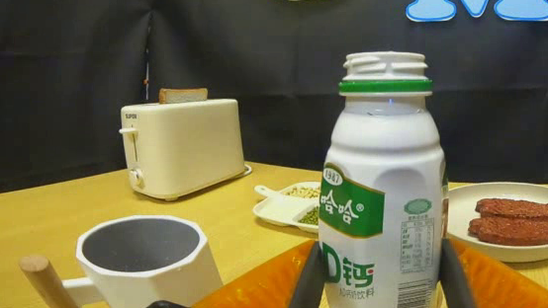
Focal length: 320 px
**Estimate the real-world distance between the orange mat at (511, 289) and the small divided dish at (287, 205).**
0.366 metres

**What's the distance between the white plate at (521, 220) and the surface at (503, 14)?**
0.589 metres

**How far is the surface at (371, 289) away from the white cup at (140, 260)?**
0.147 metres

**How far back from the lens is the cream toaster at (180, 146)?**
0.581 metres

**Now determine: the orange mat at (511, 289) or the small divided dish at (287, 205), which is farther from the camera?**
the small divided dish

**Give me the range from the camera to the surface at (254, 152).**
0.960 metres

